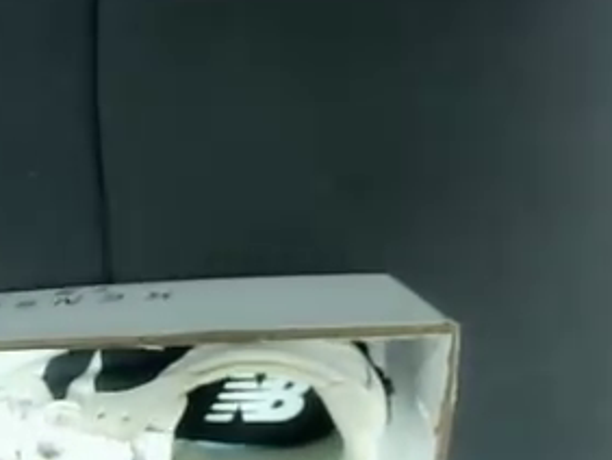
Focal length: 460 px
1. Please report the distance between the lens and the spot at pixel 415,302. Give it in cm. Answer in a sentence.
Along the camera's viewing axis, the spot at pixel 415,302 is 21.8 cm out.
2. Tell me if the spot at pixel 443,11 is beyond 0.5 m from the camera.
no
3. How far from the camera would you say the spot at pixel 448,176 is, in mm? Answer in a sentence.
The camera sees the spot at pixel 448,176 at a depth of 283 mm.
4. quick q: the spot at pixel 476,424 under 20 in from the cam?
yes
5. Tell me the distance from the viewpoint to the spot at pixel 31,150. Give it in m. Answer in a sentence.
From the viewpoint of this photo, the spot at pixel 31,150 is 0.253 m away.
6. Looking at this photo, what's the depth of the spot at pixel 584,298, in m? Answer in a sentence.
The range from the camera to the spot at pixel 584,298 is 0.305 m.
